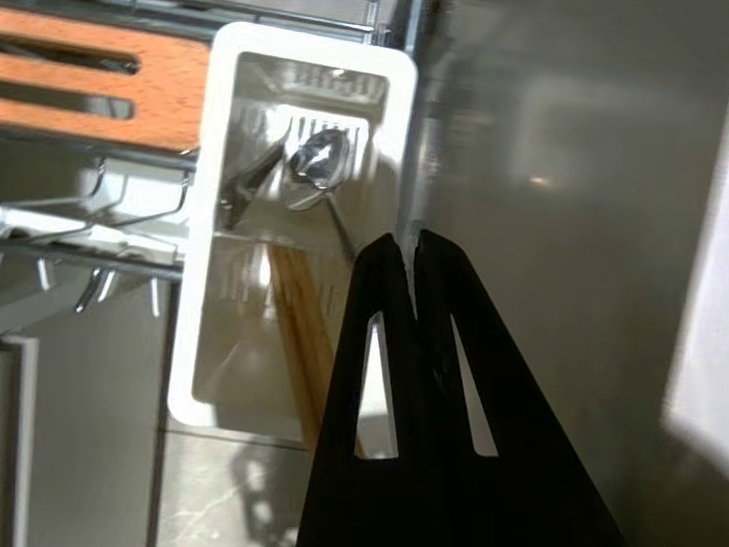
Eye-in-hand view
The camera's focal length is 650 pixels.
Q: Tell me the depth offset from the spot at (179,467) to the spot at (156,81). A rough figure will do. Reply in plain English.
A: Around -582 mm, I think.
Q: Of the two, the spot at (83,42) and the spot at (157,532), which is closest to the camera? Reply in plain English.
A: Looks like the spot at (83,42).
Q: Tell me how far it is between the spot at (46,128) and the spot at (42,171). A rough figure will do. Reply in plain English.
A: Just about 416 mm.
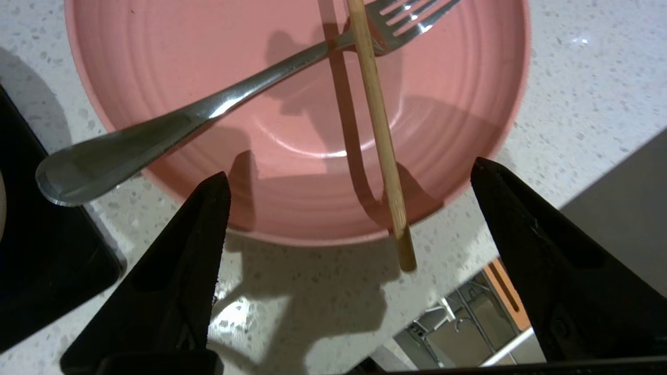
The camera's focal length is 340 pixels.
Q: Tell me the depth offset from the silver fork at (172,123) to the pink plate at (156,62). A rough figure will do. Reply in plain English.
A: Around 24 mm, I think.
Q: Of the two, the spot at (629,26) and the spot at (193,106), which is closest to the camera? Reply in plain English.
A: Looks like the spot at (193,106).
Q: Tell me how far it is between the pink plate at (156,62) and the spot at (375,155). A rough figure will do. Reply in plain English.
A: Just about 112 mm.
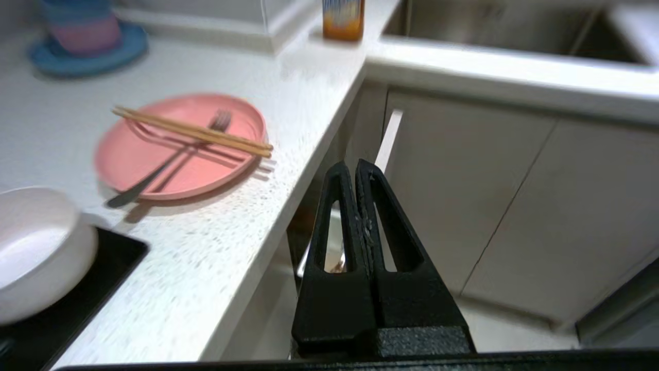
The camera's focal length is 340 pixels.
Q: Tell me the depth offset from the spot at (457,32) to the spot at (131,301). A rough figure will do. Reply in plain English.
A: Around -729 mm, I think.
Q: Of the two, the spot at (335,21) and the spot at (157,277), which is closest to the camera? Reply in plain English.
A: Looks like the spot at (157,277).
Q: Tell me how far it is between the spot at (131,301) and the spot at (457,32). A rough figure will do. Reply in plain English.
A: Just about 1069 mm.
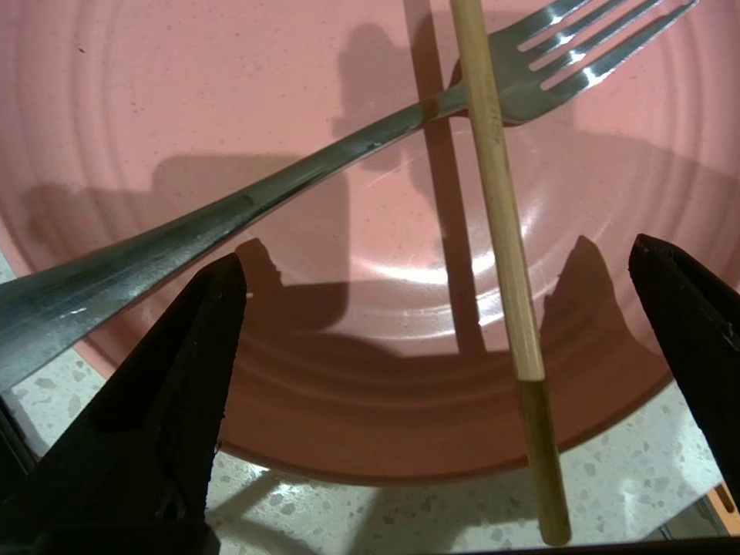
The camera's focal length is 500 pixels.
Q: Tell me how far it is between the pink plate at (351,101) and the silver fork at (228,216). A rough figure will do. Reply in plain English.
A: Just about 49 mm.
